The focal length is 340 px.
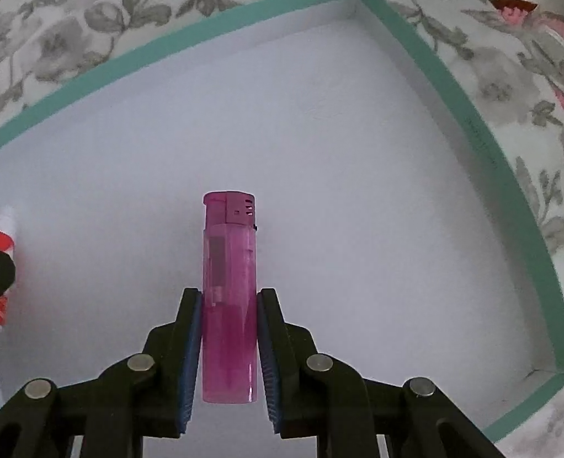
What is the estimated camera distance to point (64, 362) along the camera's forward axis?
0.447 feet

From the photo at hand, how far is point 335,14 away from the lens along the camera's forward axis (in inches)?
6.72

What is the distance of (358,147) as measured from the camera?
156mm

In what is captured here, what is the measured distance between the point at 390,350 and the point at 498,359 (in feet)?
0.19

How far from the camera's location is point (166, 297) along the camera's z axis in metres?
0.14

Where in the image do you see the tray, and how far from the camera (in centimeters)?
[468,118], 13.5 centimeters

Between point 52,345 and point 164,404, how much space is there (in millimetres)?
119

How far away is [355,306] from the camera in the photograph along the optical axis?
139 millimetres

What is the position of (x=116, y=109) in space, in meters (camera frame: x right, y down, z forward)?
(-0.093, -0.069, 0.169)

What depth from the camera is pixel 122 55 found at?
0.15 metres

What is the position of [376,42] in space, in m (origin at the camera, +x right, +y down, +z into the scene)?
(0.059, -0.106, 0.171)

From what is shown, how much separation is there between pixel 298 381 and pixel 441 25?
224 millimetres

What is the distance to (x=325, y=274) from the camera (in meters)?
0.14

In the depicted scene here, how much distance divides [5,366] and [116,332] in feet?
0.28

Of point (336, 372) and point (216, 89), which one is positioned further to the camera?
point (216, 89)

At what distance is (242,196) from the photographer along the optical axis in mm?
128

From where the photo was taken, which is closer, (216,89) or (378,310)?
(378,310)

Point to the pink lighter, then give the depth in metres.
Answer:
(229, 295), 0.117 metres

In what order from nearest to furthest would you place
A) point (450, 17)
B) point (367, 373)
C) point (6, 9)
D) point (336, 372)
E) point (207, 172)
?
point (336, 372) < point (367, 373) < point (207, 172) < point (450, 17) < point (6, 9)
